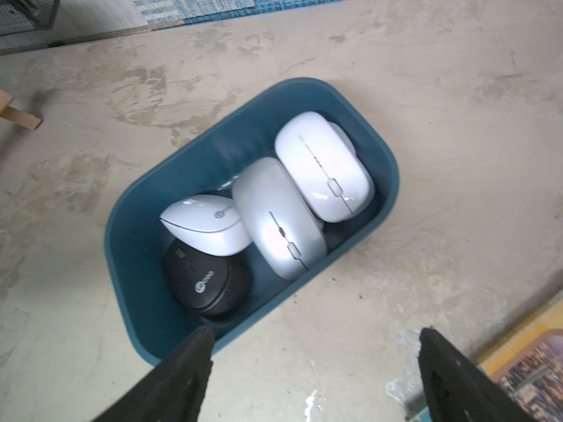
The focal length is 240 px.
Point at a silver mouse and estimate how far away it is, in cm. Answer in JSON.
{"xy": [278, 217], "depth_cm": 21.1}
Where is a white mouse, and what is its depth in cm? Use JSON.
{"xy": [329, 174], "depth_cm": 21.4}
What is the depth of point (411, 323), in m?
0.21
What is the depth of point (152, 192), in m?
0.24
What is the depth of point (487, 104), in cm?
26.7
